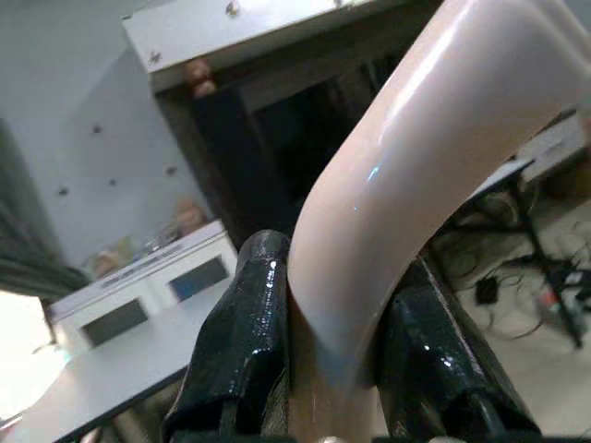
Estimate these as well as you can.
range to the point at (332, 303): 65 millimetres
the point at (331, 205)–the point at (332, 303) distance: 17 millimetres
the point at (303, 419) depth estimate: 74 millimetres
viewer distance to the point at (351, 152): 64 millimetres
camera range to the point at (295, 292): 68 millimetres
